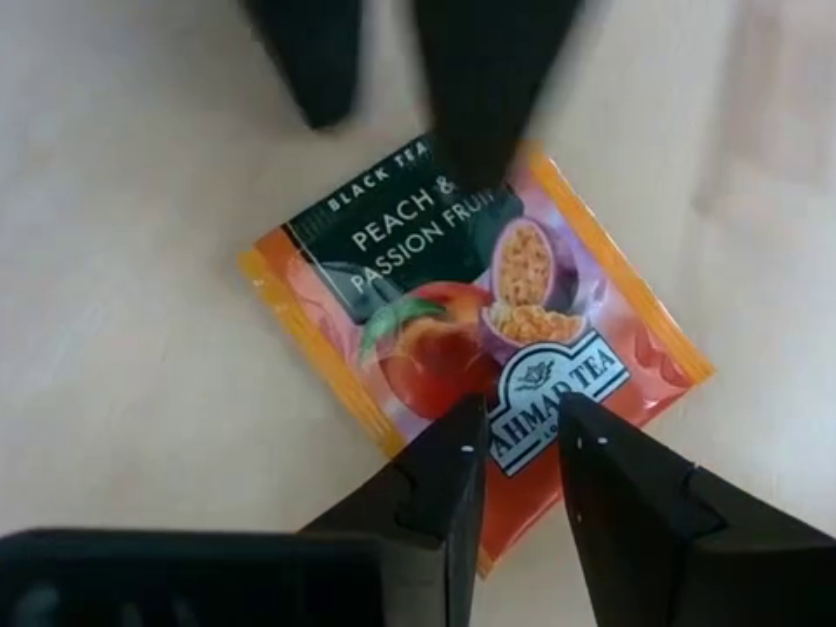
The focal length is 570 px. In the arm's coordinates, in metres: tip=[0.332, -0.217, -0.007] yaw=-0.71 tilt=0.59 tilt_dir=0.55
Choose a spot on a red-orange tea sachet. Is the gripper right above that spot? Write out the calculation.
Red-orange tea sachet: pixel (472, 323)
Where the gripper would land: (502, 417)
Offset right in the picture ≈ -0.007 m
Offset up in the picture ≈ 0.017 m
Picture right, in the arm's axes = (cos(yaw), sin(yaw)) = (cos(-0.71), sin(-0.71)) = (0.758, -0.652)
Picture up, in the arm's axes = (-sin(yaw), cos(yaw)) = (0.652, 0.758)
Move = offset right × picture right + offset up × picture up = -0.007 × (0.758, -0.652) + 0.017 × (0.652, 0.758) = (0.006, 0.017) m
Target = tip + move = (0.332, -0.217) + (0.006, 0.017) = (0.338, -0.200) m
Length of the move = √(0.006² + 0.017²) = 0.018 m
Lined up (within 0.02 m)? 0.018 < 0.02, so yes
